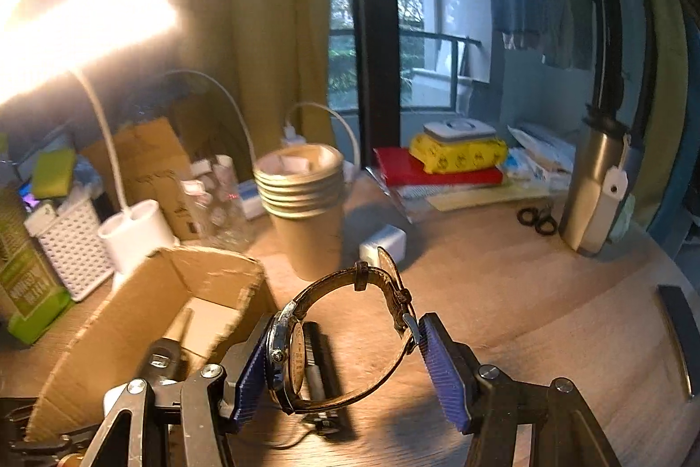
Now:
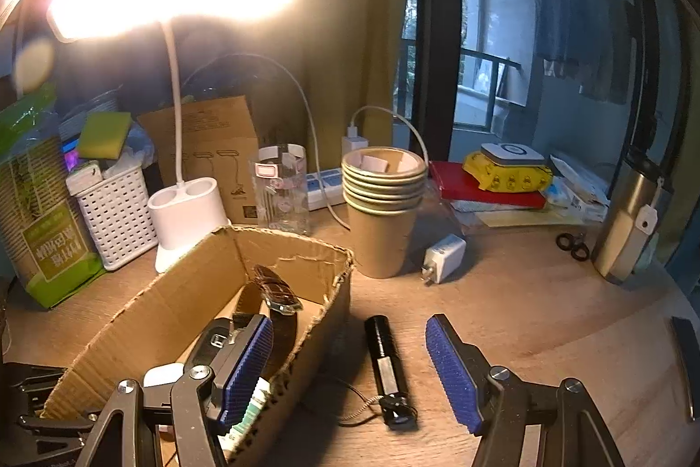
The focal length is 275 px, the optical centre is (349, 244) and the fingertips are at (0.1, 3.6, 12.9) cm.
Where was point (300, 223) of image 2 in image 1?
[238, 233]
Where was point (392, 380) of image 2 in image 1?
[320, 390]
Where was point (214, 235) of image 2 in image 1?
[150, 258]
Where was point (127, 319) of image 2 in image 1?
[82, 347]
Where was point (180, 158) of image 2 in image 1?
[120, 186]
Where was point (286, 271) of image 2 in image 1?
[217, 285]
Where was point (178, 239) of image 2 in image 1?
[130, 264]
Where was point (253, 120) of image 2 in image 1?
[180, 139]
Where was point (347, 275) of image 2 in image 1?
[260, 286]
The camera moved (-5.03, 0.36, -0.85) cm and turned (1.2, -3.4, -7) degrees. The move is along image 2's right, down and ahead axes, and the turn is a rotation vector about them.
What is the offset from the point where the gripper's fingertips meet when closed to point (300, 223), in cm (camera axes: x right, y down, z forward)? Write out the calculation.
Match in image 1: (238, 233)
Lens distortion: too large to triangulate
Depth: about 30.2 cm
Right of the camera = (x - centre x) * depth / focal length = (300 - 349) * 30.2 / 275 = -5.4 cm
Down from the camera = (y - centre y) * depth / focal length = (223 - 244) * 30.2 / 275 = -2.3 cm
Offset = (right, down, depth) - fingertips = (-5.4, -2.3, 30.2) - (0.1, 3.6, 12.9) = (-5.5, -5.9, 17.3) cm
Between the fingers? no
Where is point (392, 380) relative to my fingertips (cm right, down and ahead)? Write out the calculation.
Match in image 1: (320, 390)
Lens distortion: too large to triangulate
Depth: about 16.7 cm
Right of the camera: about 2.9 cm
Down from the camera: about 9.2 cm
Offset = (right, down, depth) - fingertips = (2.9, 9.2, 16.7) - (0.1, 3.6, 12.9) = (2.8, 5.6, 3.8) cm
Between the fingers? no
